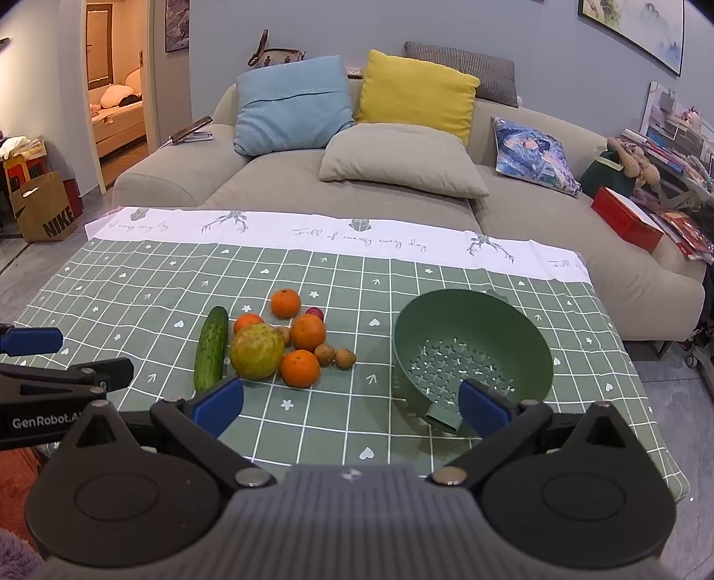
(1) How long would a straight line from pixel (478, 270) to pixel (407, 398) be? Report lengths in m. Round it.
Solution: 0.36 meters.
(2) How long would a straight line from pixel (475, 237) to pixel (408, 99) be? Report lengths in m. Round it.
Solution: 0.69 meters.
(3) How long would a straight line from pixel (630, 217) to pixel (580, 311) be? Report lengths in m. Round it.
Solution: 0.59 meters.
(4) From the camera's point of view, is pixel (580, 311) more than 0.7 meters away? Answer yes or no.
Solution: No.
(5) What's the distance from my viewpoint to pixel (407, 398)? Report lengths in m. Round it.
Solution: 0.34 meters.
